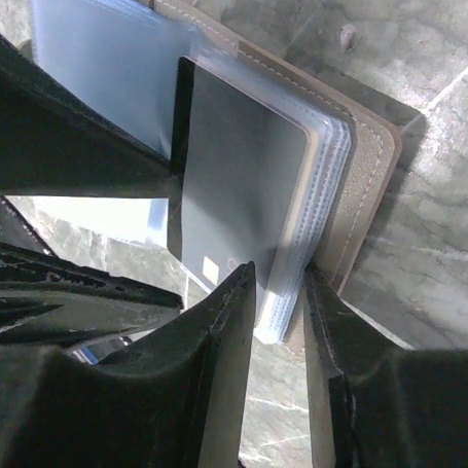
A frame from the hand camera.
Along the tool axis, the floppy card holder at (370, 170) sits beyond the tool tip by 7 millimeters.
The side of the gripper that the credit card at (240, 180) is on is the left.
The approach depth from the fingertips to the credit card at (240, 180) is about 20 millimeters.
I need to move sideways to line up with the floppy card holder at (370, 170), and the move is 26 millimeters to the right.
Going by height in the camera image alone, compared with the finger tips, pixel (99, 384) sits lower.
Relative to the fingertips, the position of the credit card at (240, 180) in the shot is higher.
